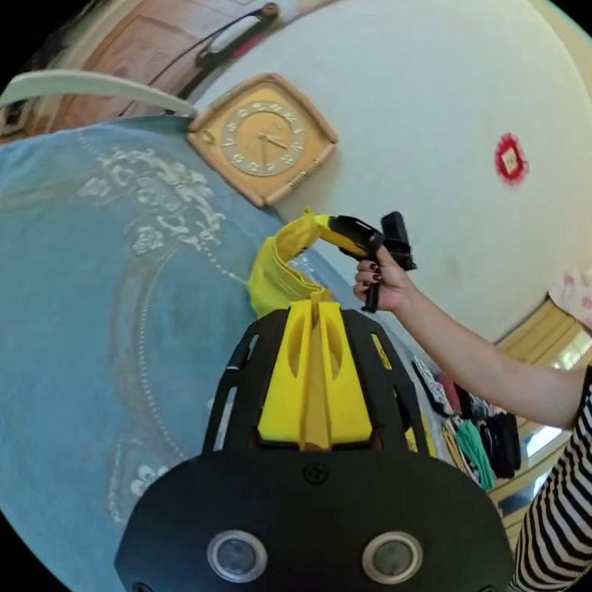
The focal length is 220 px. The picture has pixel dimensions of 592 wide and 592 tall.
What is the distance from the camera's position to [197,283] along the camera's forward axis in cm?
33.9

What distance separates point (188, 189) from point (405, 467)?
25.17 inches

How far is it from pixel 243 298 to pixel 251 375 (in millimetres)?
345

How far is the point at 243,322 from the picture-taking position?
373 millimetres

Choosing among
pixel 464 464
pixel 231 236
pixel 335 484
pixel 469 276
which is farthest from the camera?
pixel 469 276

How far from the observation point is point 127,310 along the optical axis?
215 mm

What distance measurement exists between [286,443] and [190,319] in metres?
0.27

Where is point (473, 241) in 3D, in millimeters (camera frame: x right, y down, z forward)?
(1030, -343, 975)

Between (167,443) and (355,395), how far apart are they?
0.669ft

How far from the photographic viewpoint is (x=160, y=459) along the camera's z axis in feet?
0.47

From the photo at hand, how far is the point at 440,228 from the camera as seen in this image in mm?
973

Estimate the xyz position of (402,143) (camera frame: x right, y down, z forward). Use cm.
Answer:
(46.9, -71.6, 77.3)

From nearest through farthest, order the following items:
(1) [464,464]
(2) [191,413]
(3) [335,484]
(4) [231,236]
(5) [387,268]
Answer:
(3) [335,484], (2) [191,413], (5) [387,268], (4) [231,236], (1) [464,464]

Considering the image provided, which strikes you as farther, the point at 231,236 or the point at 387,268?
the point at 231,236

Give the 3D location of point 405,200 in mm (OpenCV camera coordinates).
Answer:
(530, -481, 922)

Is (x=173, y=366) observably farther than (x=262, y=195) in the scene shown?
No

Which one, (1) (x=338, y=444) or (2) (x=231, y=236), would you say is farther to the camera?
(2) (x=231, y=236)

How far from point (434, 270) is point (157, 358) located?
1356mm

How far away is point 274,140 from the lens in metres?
0.75

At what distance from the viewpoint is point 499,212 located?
2.752 feet

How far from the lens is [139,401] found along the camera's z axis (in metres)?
0.17

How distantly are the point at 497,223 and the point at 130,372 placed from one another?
5.270 ft

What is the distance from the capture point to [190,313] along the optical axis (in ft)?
0.96
